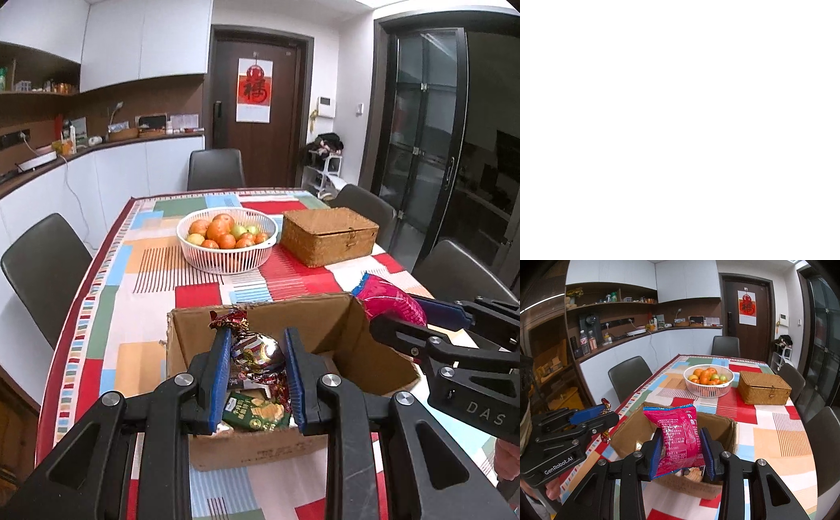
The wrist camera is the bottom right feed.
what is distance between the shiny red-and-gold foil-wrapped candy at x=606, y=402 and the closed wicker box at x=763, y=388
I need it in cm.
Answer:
52.9 cm
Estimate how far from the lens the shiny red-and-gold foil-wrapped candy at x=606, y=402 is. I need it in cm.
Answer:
15.1 cm
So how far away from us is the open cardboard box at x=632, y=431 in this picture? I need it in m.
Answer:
0.281 m
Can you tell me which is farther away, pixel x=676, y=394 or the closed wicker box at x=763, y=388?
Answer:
pixel x=676, y=394
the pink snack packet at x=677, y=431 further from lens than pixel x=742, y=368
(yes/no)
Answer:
no
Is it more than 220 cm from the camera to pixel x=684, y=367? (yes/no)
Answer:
no
